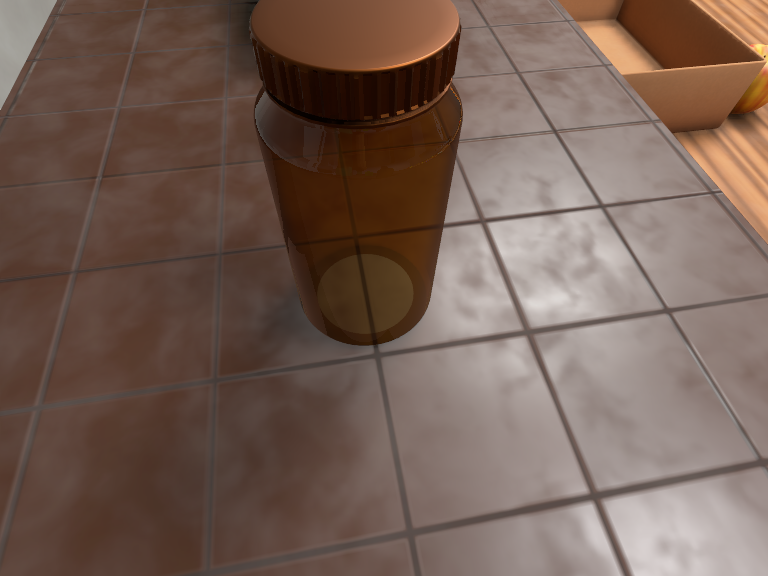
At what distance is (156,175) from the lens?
0.374 meters

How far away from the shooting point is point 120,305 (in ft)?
0.989

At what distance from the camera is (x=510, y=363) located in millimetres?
281

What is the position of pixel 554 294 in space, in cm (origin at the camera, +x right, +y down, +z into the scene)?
(11.9, 0.5, 31.1)

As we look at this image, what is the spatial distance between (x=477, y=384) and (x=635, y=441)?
9.3 cm

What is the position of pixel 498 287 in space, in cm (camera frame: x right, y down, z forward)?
(8.0, 0.0, 31.4)

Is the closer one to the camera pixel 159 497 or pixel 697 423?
pixel 159 497

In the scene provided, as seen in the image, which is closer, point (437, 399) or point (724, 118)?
point (437, 399)

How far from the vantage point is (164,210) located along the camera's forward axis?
352 mm

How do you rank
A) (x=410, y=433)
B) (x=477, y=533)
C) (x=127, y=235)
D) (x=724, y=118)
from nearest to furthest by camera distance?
1. (x=477, y=533)
2. (x=410, y=433)
3. (x=127, y=235)
4. (x=724, y=118)

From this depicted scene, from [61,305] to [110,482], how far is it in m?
0.132

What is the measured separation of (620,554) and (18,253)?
0.428 metres

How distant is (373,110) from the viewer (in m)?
0.154

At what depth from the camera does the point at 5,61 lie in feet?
6.307

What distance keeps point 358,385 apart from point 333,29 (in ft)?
0.620

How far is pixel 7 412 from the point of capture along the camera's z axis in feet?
0.850

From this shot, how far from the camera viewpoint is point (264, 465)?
24.4 centimetres

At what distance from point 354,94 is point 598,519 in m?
0.236

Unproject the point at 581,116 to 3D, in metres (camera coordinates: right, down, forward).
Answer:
(0.190, -0.165, 0.430)

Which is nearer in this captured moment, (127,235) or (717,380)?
(717,380)

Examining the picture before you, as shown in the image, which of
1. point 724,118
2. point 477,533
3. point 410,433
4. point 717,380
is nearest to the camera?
point 477,533

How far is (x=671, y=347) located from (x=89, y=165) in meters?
0.468

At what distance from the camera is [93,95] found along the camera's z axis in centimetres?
43.8
